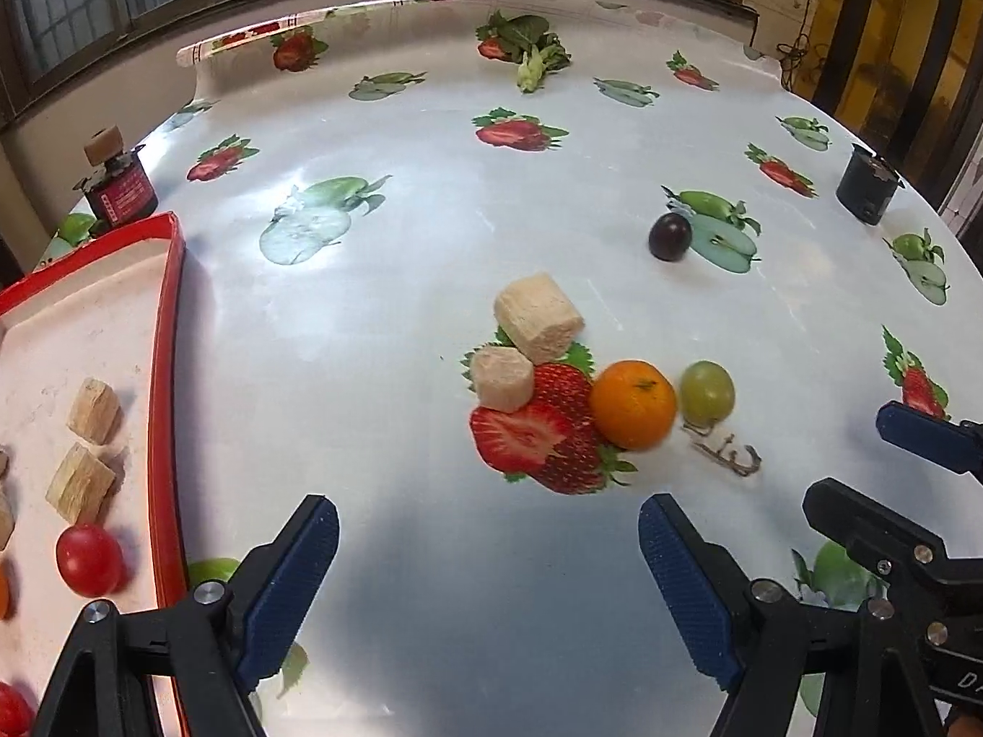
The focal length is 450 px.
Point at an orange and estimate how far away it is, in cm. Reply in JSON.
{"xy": [632, 397], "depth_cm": 15.6}
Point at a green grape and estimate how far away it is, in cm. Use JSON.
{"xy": [704, 387], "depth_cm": 16.8}
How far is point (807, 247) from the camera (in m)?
0.263
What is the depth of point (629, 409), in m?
0.157
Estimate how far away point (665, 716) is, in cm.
11.4
